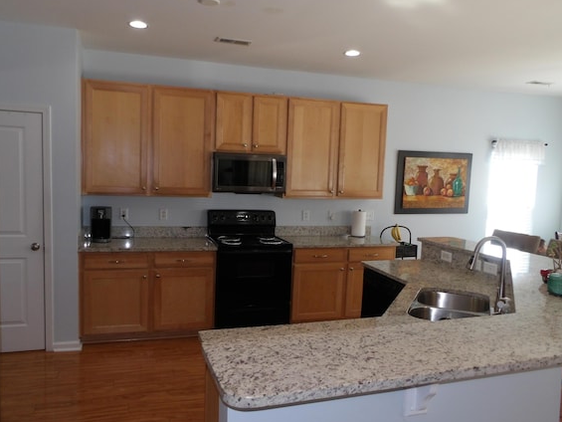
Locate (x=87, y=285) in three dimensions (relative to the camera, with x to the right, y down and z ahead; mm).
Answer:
(-1595, 609, 3739)

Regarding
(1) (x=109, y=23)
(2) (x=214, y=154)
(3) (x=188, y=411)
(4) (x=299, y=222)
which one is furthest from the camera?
(4) (x=299, y=222)

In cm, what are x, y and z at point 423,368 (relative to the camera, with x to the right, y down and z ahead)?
(36, 40, 116)

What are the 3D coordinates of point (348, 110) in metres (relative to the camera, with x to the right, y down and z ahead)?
(0.66, -0.98, 4.58)

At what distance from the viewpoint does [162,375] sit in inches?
131

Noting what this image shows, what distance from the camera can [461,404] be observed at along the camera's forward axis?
1.45 metres

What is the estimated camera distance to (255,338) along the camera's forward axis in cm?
137

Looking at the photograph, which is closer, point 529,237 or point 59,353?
point 59,353

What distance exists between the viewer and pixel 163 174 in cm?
404

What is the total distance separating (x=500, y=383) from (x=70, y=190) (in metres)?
3.27

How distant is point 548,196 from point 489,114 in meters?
1.41

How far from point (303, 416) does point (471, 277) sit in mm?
2007

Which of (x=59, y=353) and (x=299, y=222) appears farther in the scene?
(x=299, y=222)

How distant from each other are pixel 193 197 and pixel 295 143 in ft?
3.61

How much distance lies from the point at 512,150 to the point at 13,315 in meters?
5.60

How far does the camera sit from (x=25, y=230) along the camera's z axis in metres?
3.56

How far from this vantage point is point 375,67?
4518mm

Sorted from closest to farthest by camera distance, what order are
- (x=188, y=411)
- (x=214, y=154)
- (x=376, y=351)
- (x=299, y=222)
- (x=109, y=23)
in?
1. (x=376, y=351)
2. (x=188, y=411)
3. (x=109, y=23)
4. (x=214, y=154)
5. (x=299, y=222)

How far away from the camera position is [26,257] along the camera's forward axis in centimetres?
358

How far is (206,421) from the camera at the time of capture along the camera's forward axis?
1.54 m

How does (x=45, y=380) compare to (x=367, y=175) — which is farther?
(x=367, y=175)

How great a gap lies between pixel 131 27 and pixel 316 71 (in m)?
1.98

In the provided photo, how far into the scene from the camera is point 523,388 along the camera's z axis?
1.56m
